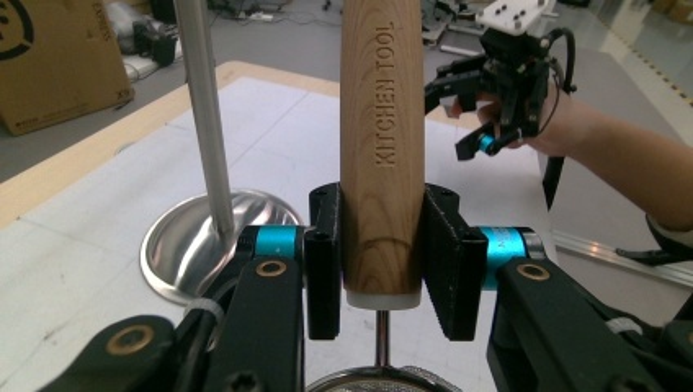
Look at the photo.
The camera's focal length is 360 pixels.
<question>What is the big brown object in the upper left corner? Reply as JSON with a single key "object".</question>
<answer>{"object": "cardboard box"}</answer>
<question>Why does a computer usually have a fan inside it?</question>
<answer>The fan moves air through the computer to carry heat away from parts such as the processor.</answer>
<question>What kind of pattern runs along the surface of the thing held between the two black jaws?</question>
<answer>It has a brown wood-grain pattern.</answer>
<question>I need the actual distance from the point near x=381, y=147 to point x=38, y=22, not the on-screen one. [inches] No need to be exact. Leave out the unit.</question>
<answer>74</answer>
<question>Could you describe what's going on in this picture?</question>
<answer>A black gripper with blue-ringed joints is holding a wooden-looking kitchen utensil upright over a white-topped table. A shiny metal stand with a round base is on the table to the left, and a person's arm with another black device at the hand reaches in from the right. The background looks like an indoor workspace with a grey floor and a cardboard box.</answer>
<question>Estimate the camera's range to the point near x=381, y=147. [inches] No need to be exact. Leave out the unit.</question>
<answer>4</answer>
